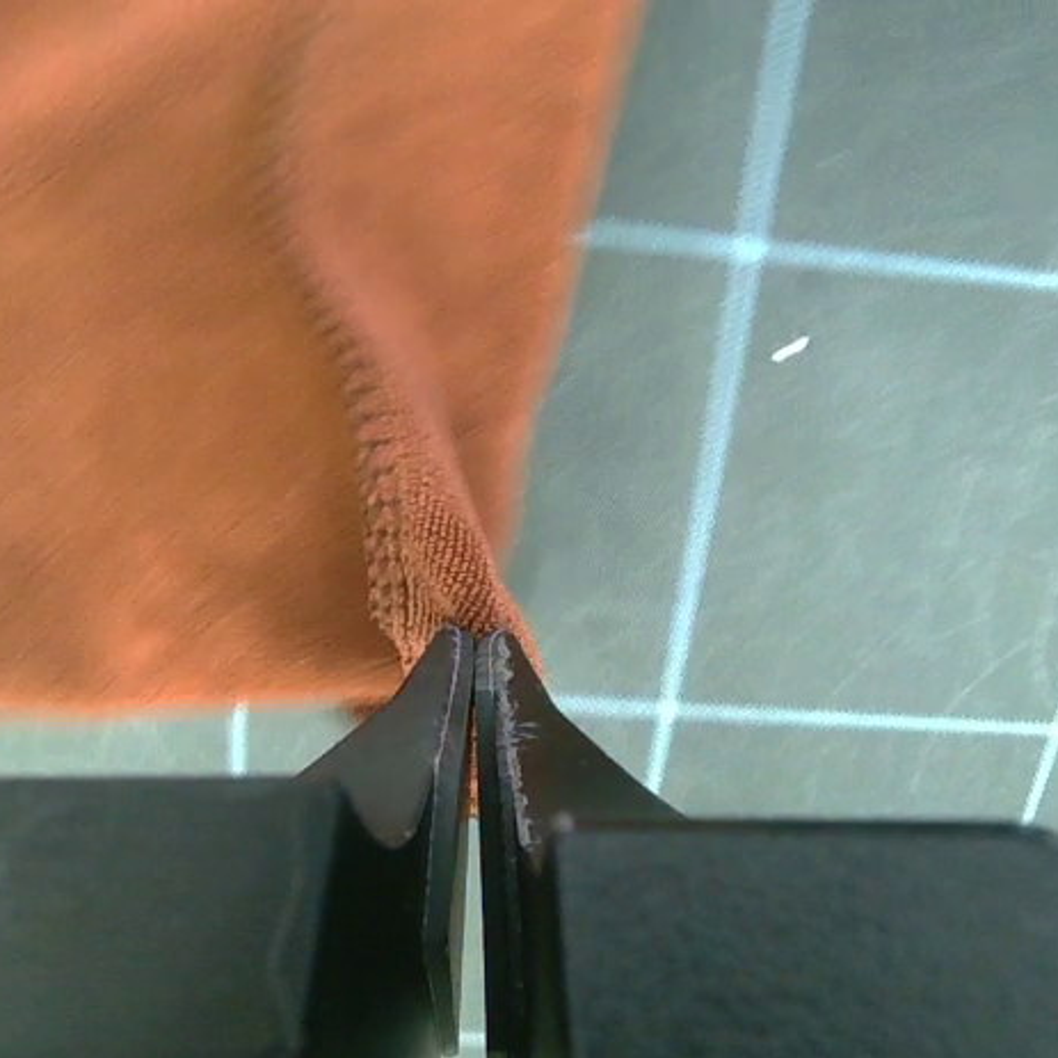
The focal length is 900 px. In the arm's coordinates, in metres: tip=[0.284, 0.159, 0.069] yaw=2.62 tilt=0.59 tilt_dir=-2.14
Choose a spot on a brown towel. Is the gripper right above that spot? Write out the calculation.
Brown towel: pixel (163, 302)
Spot straight below the gripper: (472, 631)
Error right in the image ≈ -0.061 m
Error up in the image ≈ 0.055 m
Image right, in the arm's axes = (cos(yaw), sin(yaw)) = (cos(2.62), sin(2.62)) = (-0.867, 0.498)
Image up, in the arm's axes = (-sin(yaw), cos(yaw)) = (-0.498, -0.867)
Move = error right · image right + error up · image up = -0.061 · (-0.867, 0.498) + 0.055 · (-0.498, -0.867) = (0.025, -0.078) m
Target = tip + move = (0.284, 0.159) + (0.025, -0.078) = (0.309, 0.081) m
Distance to move = √(0.025² + (-0.078)²) = 0.082 m
Lined up (within 0.02 m)? 0.082 ≥ 0.02, so no
